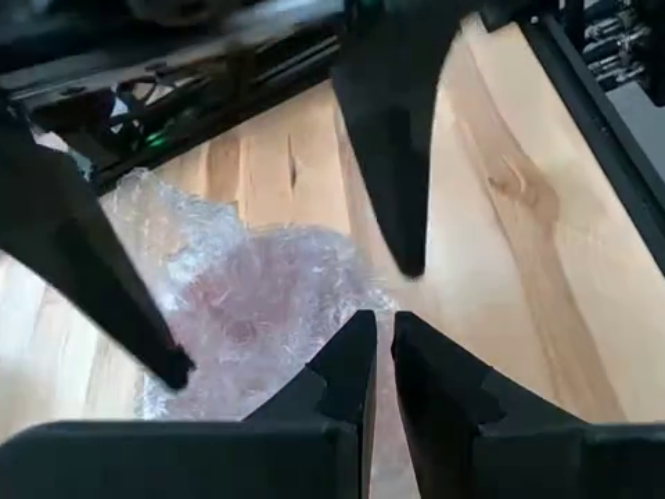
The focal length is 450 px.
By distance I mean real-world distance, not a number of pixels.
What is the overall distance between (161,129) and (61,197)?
0.335 metres

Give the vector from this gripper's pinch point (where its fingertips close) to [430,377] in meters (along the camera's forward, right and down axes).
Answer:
(-0.036, 0.002, 0.001)

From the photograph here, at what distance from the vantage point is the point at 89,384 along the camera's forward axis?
0.340 meters

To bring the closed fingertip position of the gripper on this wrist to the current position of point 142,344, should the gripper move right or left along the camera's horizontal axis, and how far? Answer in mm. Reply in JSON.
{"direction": "left", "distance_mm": 73}

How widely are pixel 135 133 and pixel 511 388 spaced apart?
43.3 cm

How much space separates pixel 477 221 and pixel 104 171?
346mm

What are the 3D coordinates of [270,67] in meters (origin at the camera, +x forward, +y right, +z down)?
(0.377, -0.051, -0.152)

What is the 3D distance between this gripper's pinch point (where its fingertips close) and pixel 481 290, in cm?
13.9

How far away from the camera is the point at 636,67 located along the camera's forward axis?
36.4 centimetres

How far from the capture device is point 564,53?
0.892 feet

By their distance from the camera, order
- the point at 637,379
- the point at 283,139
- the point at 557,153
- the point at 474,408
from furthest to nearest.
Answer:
the point at 283,139 > the point at 557,153 > the point at 637,379 > the point at 474,408

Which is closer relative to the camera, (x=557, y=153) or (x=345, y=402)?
(x=345, y=402)

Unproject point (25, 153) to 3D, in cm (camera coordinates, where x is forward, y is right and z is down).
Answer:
(10.2, -6.9, -2.2)

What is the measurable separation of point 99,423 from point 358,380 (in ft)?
0.133

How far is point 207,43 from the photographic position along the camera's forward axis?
0.125 m

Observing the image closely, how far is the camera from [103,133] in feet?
1.335

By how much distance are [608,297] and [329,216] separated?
17.7 cm

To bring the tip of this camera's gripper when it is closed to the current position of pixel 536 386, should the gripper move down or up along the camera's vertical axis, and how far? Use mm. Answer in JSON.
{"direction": "down", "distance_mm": 42}

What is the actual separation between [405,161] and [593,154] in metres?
0.157

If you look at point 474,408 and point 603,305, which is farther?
point 603,305

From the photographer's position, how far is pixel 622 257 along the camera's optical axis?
205mm

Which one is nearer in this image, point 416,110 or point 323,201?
point 416,110

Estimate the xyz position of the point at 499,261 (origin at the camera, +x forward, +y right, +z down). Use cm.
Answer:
(23.5, 8.9, 0.6)

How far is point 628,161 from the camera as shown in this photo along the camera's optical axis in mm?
228

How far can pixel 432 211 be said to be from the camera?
272 mm

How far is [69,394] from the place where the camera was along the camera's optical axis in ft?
1.133

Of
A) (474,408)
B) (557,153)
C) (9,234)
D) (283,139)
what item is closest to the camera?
(474,408)
